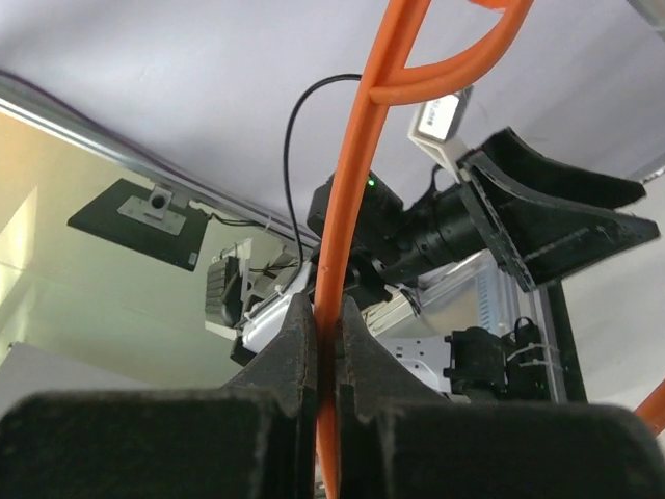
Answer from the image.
Prompt: The surface at (142, 420) to the surface at (278, 262), how far?
(1) 94.0 cm
(2) 144.2 cm
Response: 1

Prompt: The surface at (131, 162) to the surface at (505, 143), how far?
(1) 65.6 cm
(2) 92.6 cm
Response: 1

Prompt: The surface at (303, 387) to the surface at (290, 19), how far?
(1) 106.5 cm
(2) 34.2 cm
(3) 188.0 cm
(4) 60.3 cm
Response: 4

Prompt: how far away is the surface at (131, 162) from the camera in this shot
(1) 79.6 cm
(2) 130.7 cm
Response: 1

Prompt: From the camera, how far is the surface at (278, 262)?
(1) 343.7 cm
(2) 648.0 cm
(3) 182.3 cm
(4) 96.7 cm
Response: 4

Prompt: Estimate the camera's range to the surface at (338, 240).
(1) 7.7 cm
(2) 10.8 cm
Response: 2

Prompt: Depth reading at the surface at (303, 387)?
(1) 13.4 cm
(2) 4.3 cm
(3) 2.4 cm
(4) 7.6 cm
Response: 4

